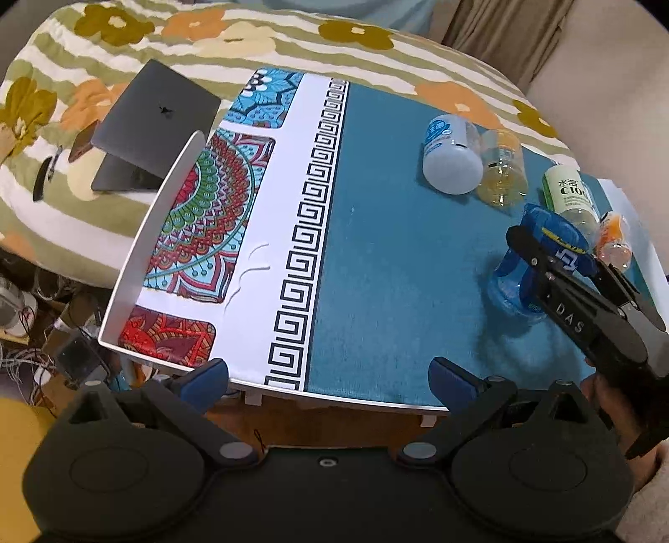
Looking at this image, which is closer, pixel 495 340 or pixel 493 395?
pixel 493 395

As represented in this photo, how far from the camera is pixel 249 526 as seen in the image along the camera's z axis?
4.0 centimetres

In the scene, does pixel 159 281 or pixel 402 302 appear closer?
pixel 159 281

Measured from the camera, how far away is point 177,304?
19.9 cm

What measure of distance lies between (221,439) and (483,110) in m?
1.02

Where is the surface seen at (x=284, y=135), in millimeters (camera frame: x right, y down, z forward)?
(-47, -160, 291)

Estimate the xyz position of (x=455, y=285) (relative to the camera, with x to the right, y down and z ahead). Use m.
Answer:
(0.108, -0.004, 0.254)

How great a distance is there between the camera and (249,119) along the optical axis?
29.2 centimetres

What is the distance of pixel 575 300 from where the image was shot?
0.14 meters

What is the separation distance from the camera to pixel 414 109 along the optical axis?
36.3cm

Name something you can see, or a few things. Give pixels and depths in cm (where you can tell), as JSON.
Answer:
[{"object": "table", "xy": [167, 355]}, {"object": "orange crumpled bottle", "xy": [612, 240]}, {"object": "yellow bottle", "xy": [501, 171], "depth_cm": 26.5}, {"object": "white bottle", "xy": [450, 156], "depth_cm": 25.3}, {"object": "laptop", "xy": [154, 129], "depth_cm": 43.2}, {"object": "cup", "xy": [527, 272]}]

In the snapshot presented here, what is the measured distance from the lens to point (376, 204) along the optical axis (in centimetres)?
27.3

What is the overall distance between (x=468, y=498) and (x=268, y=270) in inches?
8.08

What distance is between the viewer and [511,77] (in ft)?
3.53

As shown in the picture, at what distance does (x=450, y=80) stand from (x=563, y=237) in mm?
897

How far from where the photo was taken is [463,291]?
0.831 ft

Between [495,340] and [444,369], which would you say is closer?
[444,369]

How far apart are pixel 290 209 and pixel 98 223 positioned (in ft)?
1.44
